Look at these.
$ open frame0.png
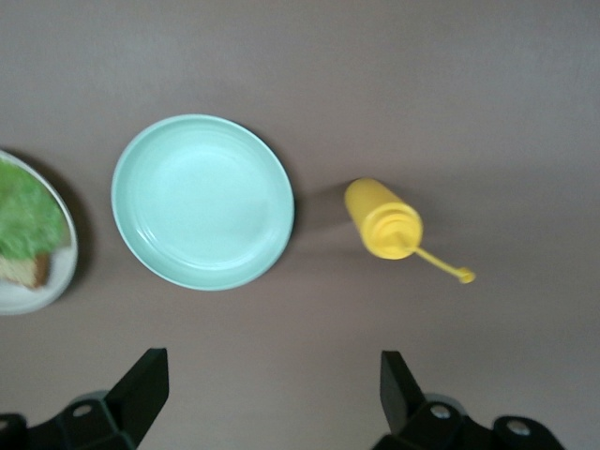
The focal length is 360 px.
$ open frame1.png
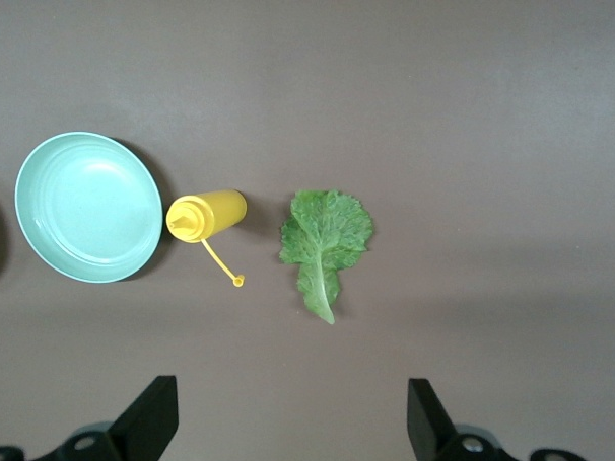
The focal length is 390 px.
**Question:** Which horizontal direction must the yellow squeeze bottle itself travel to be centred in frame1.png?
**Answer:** Right

